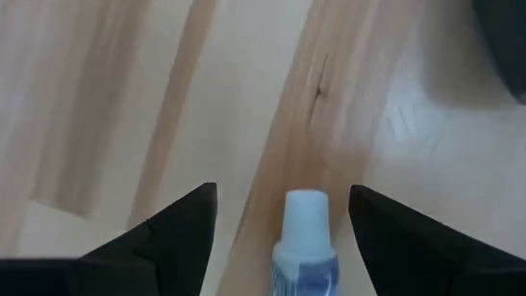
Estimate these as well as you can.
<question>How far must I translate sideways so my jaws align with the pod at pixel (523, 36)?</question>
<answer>Right by 2.7 inches</answer>
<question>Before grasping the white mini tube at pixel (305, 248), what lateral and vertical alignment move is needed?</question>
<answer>Right by 0.3 inches; down by 0.6 inches</answer>
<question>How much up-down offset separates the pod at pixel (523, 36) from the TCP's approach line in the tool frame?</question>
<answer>Up by 2.1 inches</answer>
